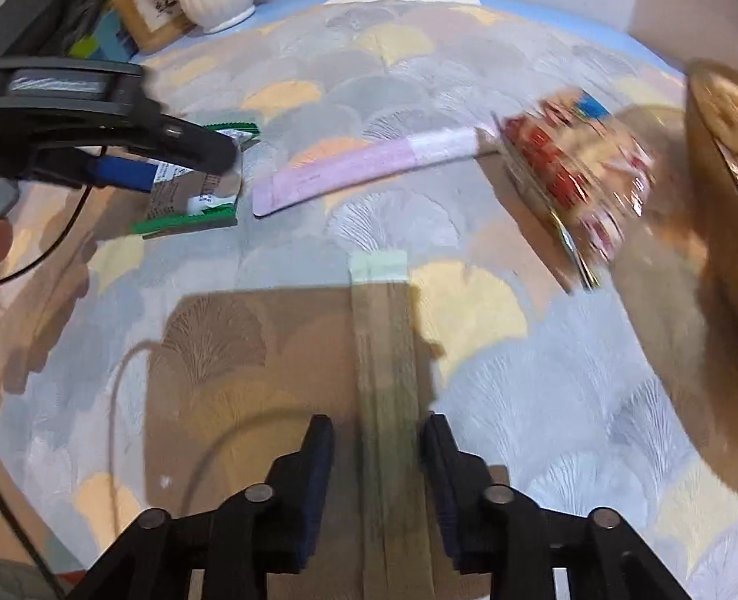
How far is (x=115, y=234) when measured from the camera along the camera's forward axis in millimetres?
186

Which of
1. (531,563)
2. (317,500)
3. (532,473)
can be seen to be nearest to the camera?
(531,563)

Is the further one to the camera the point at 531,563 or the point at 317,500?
the point at 317,500

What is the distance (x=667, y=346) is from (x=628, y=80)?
0.211 m

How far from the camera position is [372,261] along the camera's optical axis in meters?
0.145

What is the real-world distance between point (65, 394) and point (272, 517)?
0.169 meters

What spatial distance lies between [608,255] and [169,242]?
0.205m

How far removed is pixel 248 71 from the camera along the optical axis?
0.779 feet

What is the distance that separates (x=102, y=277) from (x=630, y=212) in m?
0.267

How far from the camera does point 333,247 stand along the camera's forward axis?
0.151 m

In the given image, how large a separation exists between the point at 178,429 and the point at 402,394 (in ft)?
0.307

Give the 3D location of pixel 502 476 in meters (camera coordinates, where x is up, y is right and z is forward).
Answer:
(-0.059, 0.045, 0.106)

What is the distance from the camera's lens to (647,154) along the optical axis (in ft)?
0.357

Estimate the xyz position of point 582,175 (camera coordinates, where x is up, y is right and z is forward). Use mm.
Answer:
(49, 81, 115)

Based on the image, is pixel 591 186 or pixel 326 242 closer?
pixel 591 186

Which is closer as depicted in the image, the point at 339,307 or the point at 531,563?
the point at 531,563

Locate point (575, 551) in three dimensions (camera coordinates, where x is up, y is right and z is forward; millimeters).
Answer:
(-55, 47, 57)

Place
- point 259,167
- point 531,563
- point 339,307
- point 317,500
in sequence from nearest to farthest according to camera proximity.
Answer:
point 531,563, point 317,500, point 339,307, point 259,167

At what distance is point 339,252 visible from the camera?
0.149 m

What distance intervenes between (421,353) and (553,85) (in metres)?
0.199

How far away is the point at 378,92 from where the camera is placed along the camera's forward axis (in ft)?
0.640

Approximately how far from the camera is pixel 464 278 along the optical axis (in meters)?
0.137

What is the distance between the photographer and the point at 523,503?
0.222 feet
